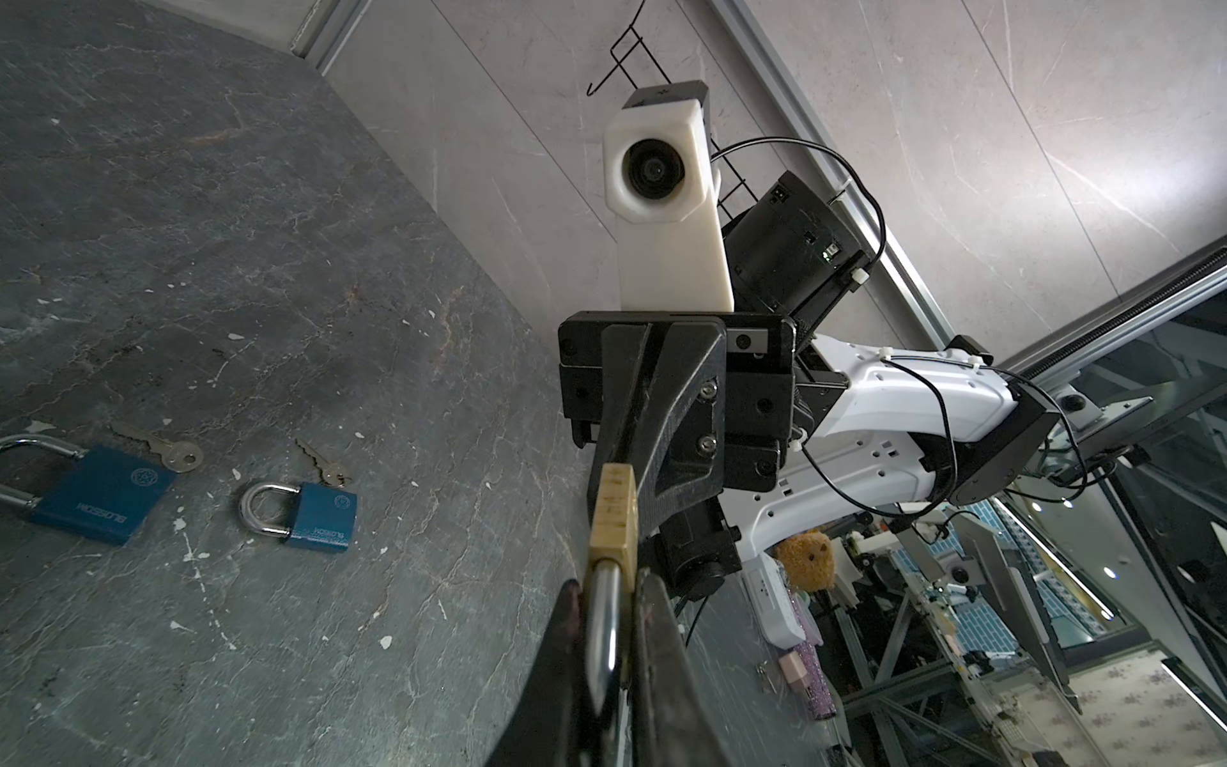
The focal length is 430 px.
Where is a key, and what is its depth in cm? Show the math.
Location: (334, 472)
Opposite edges: (296, 437), (344, 485)
Apparent size = √((344 - 296)² + (485 - 437)²) = 68 px
Actual size ≈ 4.6 cm
Depth = focal length × actual size / apparent size = 430 × 4.6 / 68 = 29.1 cm
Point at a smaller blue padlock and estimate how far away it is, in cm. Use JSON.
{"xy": [326, 509], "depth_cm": 27.8}
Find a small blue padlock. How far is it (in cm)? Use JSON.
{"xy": [104, 496], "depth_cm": 20.4}
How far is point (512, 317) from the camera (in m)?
0.66
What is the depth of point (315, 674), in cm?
23.8
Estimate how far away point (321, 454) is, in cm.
31.1
